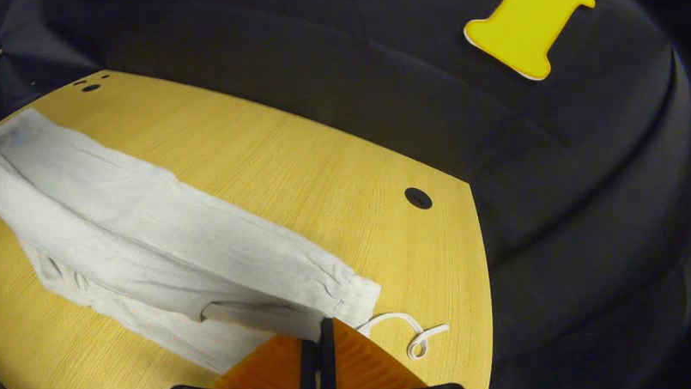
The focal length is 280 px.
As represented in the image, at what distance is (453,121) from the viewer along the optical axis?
483 mm

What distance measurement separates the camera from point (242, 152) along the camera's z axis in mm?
410

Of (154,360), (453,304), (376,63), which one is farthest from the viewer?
(376,63)

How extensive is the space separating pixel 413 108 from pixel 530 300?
52.9 cm

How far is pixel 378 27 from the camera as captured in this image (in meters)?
0.364

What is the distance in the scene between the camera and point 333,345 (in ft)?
0.347

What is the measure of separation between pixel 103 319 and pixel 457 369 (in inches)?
14.83

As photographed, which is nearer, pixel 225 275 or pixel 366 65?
pixel 225 275

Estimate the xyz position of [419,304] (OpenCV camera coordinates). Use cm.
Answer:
(9.2, 14.8, 30.1)

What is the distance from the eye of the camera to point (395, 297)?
298 mm

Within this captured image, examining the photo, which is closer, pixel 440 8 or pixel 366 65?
pixel 440 8

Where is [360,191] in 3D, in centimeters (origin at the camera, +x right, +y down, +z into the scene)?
(2.5, -0.6, 43.3)

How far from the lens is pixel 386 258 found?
343mm

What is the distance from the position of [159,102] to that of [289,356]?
58.2cm

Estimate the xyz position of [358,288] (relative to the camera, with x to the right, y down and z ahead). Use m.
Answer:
(0.016, 0.114, 0.282)

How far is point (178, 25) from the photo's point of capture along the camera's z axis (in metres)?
0.391

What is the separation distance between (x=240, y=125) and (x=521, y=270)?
2.281ft

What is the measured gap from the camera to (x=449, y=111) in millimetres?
468

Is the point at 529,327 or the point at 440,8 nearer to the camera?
the point at 440,8

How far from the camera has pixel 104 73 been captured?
0.471 m

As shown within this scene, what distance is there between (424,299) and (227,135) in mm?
417

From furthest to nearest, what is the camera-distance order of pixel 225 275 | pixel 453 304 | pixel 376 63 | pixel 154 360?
pixel 376 63, pixel 453 304, pixel 225 275, pixel 154 360

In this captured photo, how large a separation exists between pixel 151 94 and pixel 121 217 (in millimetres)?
402
